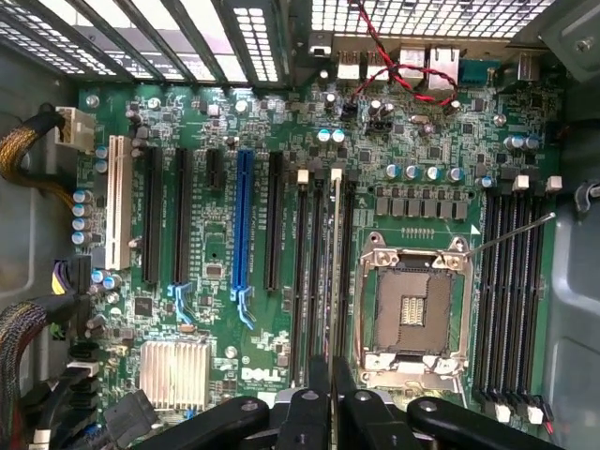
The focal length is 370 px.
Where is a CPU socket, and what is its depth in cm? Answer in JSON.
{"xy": [412, 309], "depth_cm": 24.7}
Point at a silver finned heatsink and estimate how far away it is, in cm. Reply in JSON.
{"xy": [175, 373], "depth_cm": 24.6}
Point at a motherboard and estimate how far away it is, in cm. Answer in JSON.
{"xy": [282, 112], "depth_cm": 24.5}
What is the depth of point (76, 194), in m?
0.24
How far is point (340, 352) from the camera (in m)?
0.25
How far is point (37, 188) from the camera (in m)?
0.22
